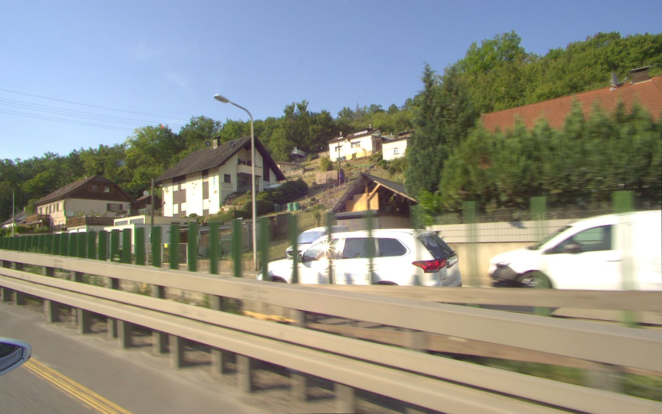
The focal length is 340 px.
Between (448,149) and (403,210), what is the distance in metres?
8.67

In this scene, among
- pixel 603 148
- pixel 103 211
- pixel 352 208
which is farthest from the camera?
pixel 103 211

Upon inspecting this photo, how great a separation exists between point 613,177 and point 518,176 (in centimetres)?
212

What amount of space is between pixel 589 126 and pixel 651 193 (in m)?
2.21

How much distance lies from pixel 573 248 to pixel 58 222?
2542 inches

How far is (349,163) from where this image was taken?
60320 millimetres

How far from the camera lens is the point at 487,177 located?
10302 millimetres

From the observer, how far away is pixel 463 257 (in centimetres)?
576

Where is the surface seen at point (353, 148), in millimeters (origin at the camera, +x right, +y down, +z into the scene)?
(4135, -11733, 63701)

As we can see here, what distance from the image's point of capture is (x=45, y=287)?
498 cm

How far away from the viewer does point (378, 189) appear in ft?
75.8

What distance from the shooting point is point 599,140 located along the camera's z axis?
347 inches

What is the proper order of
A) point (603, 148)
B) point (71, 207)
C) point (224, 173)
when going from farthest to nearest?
point (71, 207) → point (224, 173) → point (603, 148)

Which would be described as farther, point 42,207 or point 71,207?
point 42,207

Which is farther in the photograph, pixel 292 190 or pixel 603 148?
pixel 292 190

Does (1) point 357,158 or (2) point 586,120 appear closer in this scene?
(2) point 586,120

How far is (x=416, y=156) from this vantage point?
16524 mm

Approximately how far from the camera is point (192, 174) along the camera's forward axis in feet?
143

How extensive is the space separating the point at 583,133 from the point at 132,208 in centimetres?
6271

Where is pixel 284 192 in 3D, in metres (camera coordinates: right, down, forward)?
(-5.83, -2.45, 41.81)

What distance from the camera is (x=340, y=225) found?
2120cm

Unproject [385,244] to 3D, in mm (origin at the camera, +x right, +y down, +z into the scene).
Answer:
(1206, 657, 7544)

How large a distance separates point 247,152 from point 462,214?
131 feet
